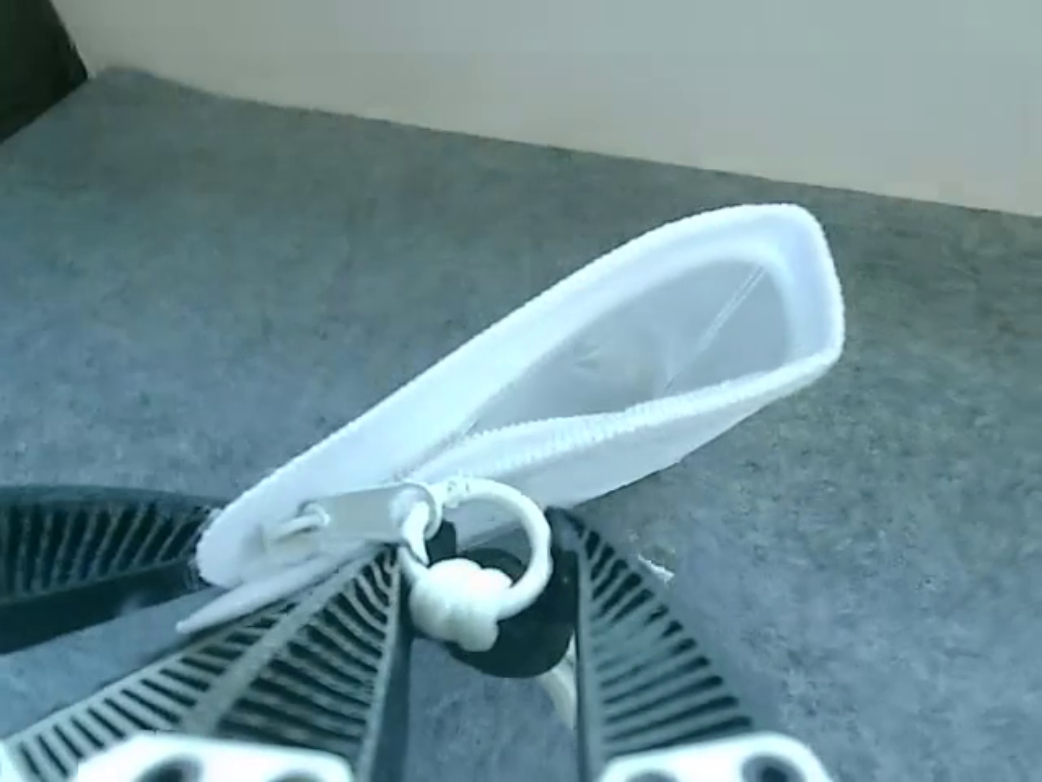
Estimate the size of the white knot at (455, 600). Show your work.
Real size: about 1.3 cm
Edge pixels: (412, 586), (497, 615)
Size in the image = sqrt((497 - 412)^2 + (615 - 586)^2) = 90 px
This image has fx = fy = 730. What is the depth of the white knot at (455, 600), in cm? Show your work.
Distance from the camera = focal length * real size / size in the image = 730 * 1.3 / 90 = 10.5 cm
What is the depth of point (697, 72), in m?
0.44
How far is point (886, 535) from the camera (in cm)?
29.0
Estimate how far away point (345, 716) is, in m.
0.08
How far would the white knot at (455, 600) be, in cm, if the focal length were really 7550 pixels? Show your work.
Distance from the camera = focal length * real size / size in the image = 7550 * 1.3 / 90 = 109.1 cm
